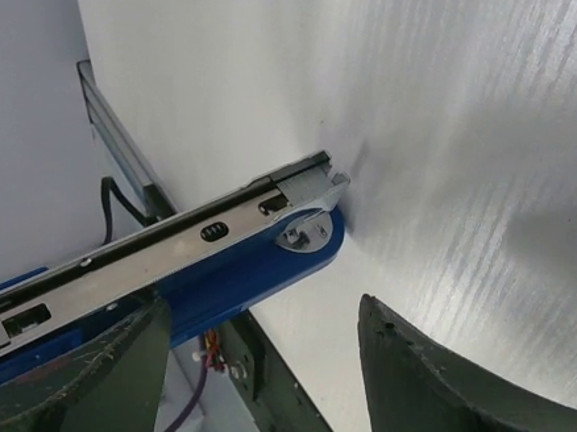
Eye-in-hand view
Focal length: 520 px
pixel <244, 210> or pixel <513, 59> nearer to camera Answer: Pixel <513, 59>.
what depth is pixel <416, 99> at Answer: 14.5cm.
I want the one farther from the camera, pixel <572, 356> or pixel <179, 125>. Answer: Pixel <179, 125>.
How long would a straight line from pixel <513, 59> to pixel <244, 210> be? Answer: 9.1cm.
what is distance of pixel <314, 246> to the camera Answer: 18.3cm.
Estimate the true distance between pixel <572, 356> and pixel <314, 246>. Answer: 8.6cm.
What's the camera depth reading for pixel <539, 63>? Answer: 11.0cm.
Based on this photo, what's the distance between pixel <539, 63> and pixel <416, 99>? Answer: 3.9cm.
